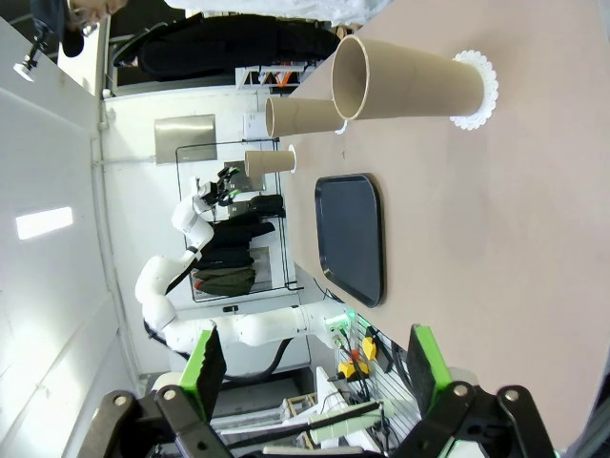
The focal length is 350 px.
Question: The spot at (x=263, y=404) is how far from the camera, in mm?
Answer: 4873 mm

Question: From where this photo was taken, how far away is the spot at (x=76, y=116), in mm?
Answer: 3027 mm

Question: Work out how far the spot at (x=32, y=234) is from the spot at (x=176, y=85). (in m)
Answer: 2.936 m

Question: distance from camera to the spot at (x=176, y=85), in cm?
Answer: 414.3 cm

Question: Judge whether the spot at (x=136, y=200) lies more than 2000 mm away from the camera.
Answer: yes

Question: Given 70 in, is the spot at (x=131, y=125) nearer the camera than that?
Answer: no

